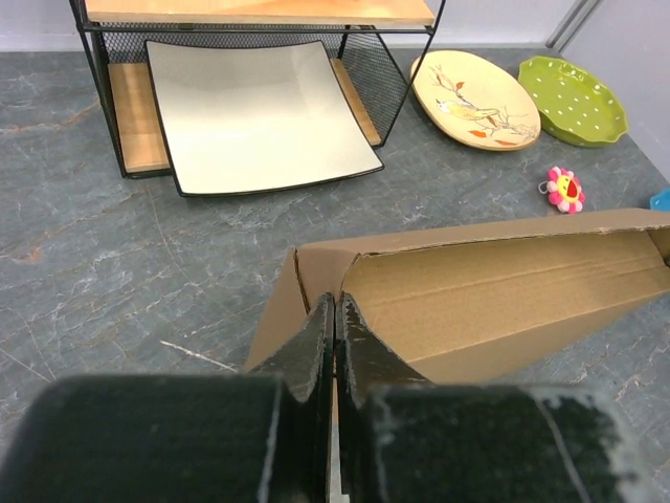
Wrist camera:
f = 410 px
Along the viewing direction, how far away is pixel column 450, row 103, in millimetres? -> Pixel column 450, row 103 sits about 582 millimetres away.
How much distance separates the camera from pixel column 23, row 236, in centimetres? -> I'd estimate 35.3 centimetres.
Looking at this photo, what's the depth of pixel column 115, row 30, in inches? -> The depth is 11.2 inches.
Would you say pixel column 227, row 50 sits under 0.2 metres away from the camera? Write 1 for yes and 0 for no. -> 0
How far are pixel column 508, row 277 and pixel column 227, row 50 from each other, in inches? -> Best guess: 16.8 inches.
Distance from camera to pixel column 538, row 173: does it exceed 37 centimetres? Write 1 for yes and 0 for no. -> 1
